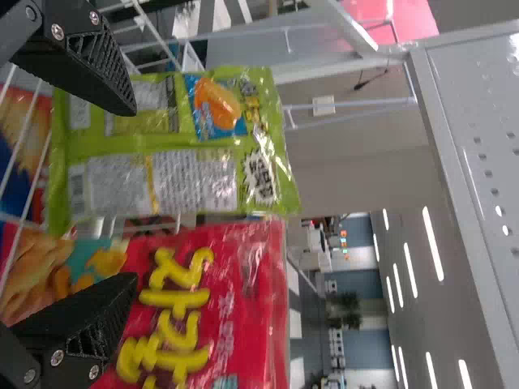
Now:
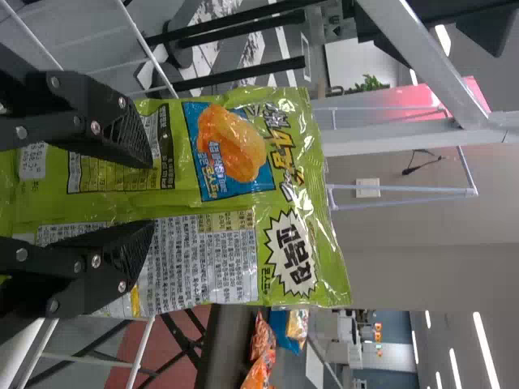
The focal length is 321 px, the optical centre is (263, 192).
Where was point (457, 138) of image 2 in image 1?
[359, 63]
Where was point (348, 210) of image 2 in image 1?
[306, 128]
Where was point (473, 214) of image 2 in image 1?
[414, 121]
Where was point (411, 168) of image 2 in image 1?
[361, 83]
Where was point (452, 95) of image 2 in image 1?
[351, 36]
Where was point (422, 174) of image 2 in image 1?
[372, 87]
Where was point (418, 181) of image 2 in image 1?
[369, 94]
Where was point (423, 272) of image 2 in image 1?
[375, 177]
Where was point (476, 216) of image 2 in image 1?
[417, 123]
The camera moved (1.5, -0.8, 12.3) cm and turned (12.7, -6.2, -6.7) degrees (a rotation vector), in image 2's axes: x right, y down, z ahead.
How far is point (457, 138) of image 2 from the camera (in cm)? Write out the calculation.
Match in image 1: (359, 63)
Lens distortion: small
Without the rotation = (359, 63) rotated by (-12.7, 6.2, 6.7) degrees = (402, 150)
Shift in x = 402 - 457 = -55 px
Pixels from centre = 402 - 263 = 139 px
Depth = (focal length · move right - pixels from centre · move ahead) / shift = (321 · 1.5 - 139 · 12.3) / (-55) = (481.5 - 1709.7) / (-55) = -1228.2 / (-55) = 22.3 cm
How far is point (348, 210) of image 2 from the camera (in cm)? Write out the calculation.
Match in image 1: (306, 128)
Lens distortion: small
Without the rotation = (306, 128) rotated by (-12.7, 6.2, 6.7) degrees = (344, 207)
Shift in x = 344 - 348 = -4 px, too small to triangulate
Depth ≈ 153.9 cm
